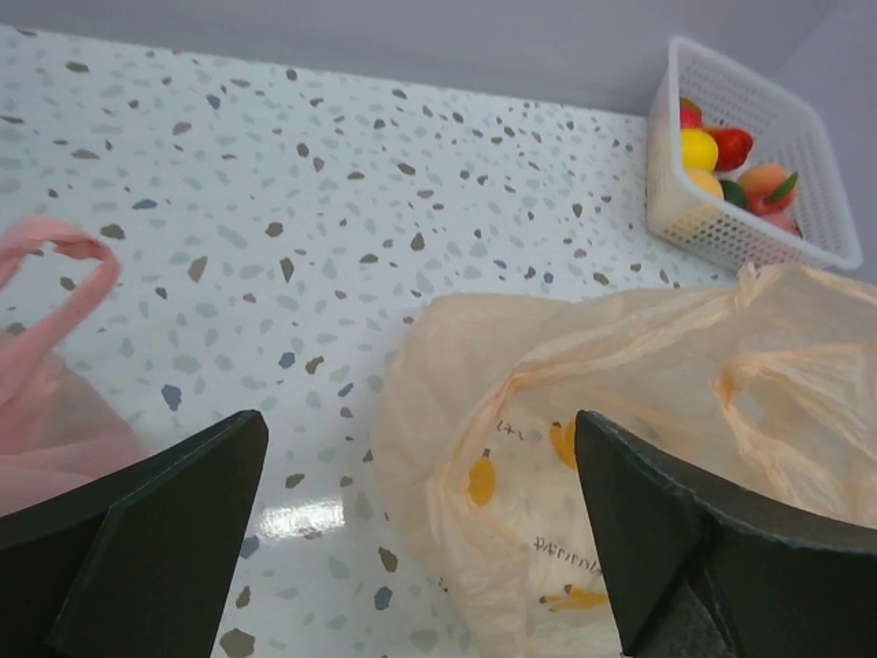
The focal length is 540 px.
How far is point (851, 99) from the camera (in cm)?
75.4
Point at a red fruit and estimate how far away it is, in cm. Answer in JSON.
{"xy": [735, 143], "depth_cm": 75.1}
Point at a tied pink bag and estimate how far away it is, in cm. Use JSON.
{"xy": [65, 439], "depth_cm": 29.6}
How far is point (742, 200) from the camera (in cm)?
68.4
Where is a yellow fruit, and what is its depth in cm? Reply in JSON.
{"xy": [699, 144], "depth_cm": 67.6}
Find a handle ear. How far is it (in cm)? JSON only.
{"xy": [19, 359], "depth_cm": 25.3}
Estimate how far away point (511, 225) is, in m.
0.603
